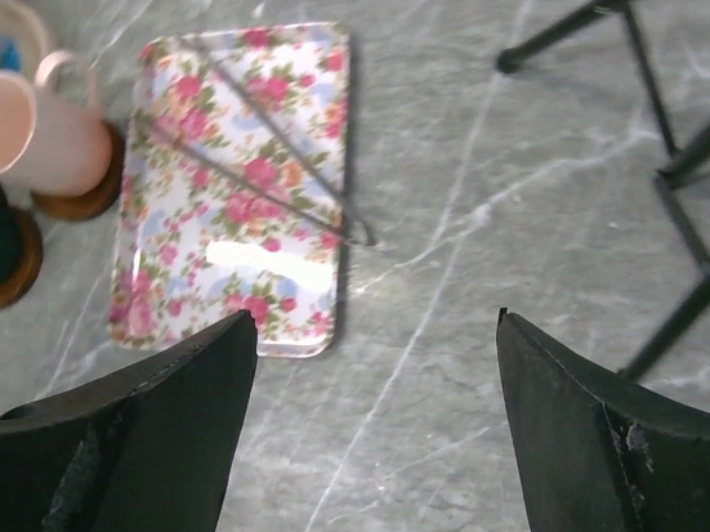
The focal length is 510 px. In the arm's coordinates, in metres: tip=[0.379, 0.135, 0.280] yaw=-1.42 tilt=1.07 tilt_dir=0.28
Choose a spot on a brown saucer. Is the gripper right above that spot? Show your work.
Brown saucer: at (88, 205)
Going straight down, the gripper lands at: (463, 342)
Gap right in the picture ≈ -0.352 m
Gap up in the picture ≈ 0.128 m
Picture right, in the arm's axes = (cos(yaw), sin(yaw)) = (cos(-1.42), sin(-1.42)) = (0.150, -0.989)
Picture up, in the arm's axes = (-sin(yaw), cos(yaw)) = (0.989, 0.150)
Move = gap right · picture right + gap up · picture up = -0.352 · (0.150, -0.989) + 0.128 · (0.989, 0.150) = (0.074, 0.367) m
New position = tip + move = (0.379, 0.135) + (0.074, 0.367) = (0.453, 0.502) m
Length of the move = √(0.074² + 0.367²) = 0.374 m
Lined up (within 0.02 m)? 0.374 ≥ 0.02, so no
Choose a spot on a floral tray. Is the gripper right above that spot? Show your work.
Floral tray: at (208, 250)
Going straight down, the gripper lands at: (463, 342)
Gap right in the picture ≈ -0.225 m
Gap up in the picture ≈ 0.081 m
Picture right, in the arm's axes = (cos(yaw), sin(yaw)) = (cos(-1.42), sin(-1.42)) = (0.150, -0.989)
Picture up, in the arm's axes = (-sin(yaw), cos(yaw)) = (0.989, 0.150)
Move = gap right · picture right + gap up · picture up = -0.225 · (0.150, -0.989) + 0.081 · (0.989, 0.150) = (0.046, 0.235) m
New position = tip + move = (0.379, 0.135) + (0.046, 0.235) = (0.425, 0.370) m
Length of the move = √(0.046² + 0.235²) = 0.239 m
Lined up (within 0.02 m)? 0.239 ≥ 0.02, so no
